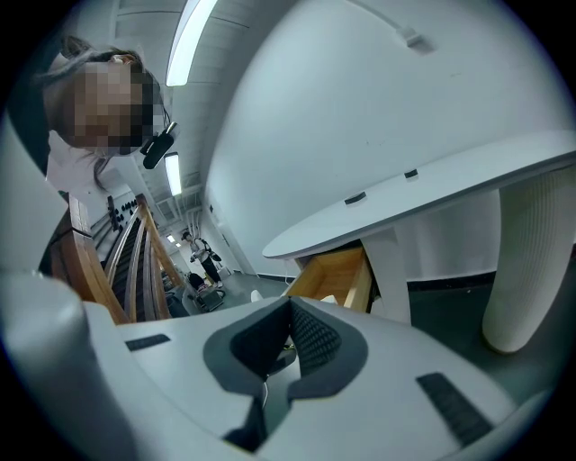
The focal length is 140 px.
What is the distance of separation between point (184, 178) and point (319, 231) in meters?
3.266

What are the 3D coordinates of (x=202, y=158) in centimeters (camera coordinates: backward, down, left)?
(-203.9, -127.0, 157.6)

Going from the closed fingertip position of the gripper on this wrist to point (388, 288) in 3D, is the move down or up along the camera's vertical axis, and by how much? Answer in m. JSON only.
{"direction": "down", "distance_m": 0.136}

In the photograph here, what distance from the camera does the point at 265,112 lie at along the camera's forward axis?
2.885 ft

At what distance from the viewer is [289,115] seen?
30.57 inches

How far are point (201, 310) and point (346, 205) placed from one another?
7.457 ft

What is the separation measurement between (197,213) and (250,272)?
8.681ft

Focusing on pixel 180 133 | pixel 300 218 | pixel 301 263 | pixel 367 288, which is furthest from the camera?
pixel 180 133

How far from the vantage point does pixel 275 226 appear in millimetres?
1450

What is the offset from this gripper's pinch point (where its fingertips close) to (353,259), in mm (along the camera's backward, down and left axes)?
(-295, 49, -210)

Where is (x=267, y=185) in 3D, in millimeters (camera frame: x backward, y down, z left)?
(-1242, -409, 210)

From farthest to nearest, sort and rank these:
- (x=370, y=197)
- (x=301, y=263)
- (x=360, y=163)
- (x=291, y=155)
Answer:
(x=291, y=155), (x=360, y=163), (x=301, y=263), (x=370, y=197)

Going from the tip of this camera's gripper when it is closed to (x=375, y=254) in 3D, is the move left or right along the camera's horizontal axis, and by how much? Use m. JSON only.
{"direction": "right", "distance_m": 0.240}

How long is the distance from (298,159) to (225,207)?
1.747m

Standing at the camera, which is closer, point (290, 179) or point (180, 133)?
point (290, 179)

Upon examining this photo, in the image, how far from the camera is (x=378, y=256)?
0.326 metres

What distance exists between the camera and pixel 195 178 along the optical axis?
255.0 centimetres

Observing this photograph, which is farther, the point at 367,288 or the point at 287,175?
the point at 287,175

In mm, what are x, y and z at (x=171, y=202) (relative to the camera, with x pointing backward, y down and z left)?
(-2494, -595, 2730)

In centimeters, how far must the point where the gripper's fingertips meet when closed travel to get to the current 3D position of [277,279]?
208.4

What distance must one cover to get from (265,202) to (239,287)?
204.6cm

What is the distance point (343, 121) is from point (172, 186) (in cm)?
273.4

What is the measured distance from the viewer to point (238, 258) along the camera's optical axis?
9.745ft

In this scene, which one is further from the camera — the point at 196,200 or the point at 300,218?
the point at 196,200

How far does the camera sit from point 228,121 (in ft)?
3.944

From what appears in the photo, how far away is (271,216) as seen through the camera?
4.667 feet

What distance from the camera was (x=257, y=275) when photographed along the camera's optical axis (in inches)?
102.21
